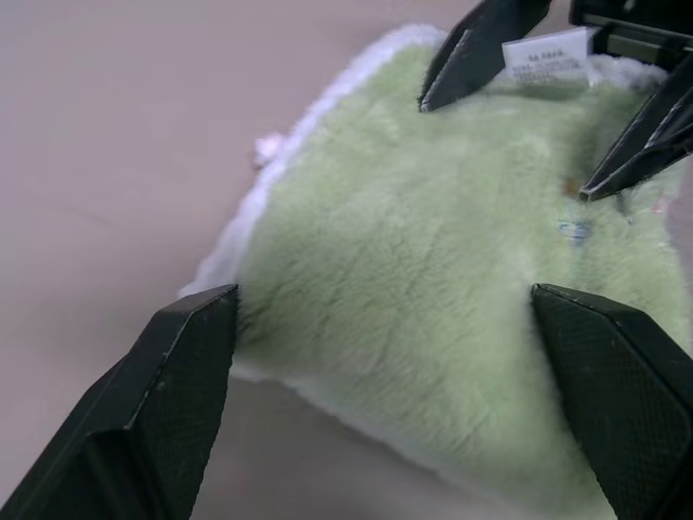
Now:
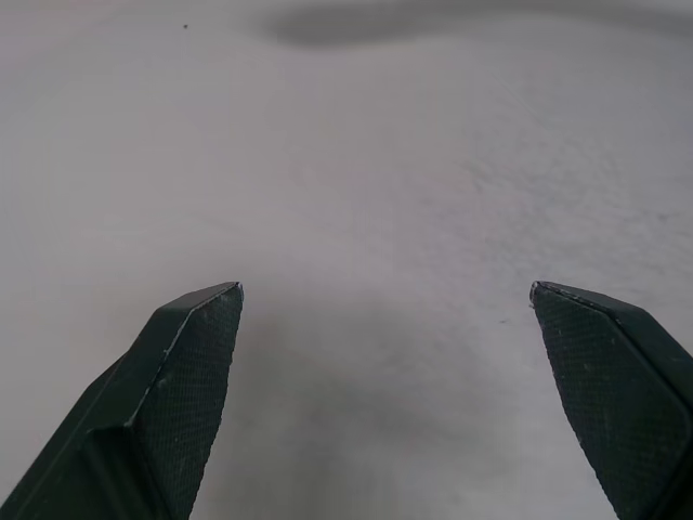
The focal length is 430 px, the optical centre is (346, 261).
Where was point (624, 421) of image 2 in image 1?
on the gripper
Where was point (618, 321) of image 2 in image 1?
on the gripper
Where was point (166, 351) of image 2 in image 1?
on the gripper
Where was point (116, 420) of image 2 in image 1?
on the gripper
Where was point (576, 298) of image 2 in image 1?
on the gripper
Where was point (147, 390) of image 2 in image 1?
on the gripper
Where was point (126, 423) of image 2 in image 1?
on the gripper
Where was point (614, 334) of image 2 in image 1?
on the gripper
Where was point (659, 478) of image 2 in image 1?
on the gripper
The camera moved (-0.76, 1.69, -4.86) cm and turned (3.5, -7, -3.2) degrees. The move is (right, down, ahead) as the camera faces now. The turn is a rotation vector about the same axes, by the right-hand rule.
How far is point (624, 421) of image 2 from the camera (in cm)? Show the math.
Match in image 1: it moves with the camera, so can't triangulate
Estimated depth ≈ 6.8 cm
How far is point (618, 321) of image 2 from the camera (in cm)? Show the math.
Match in image 1: it moves with the camera, so can't triangulate
Estimated depth ≈ 7.1 cm
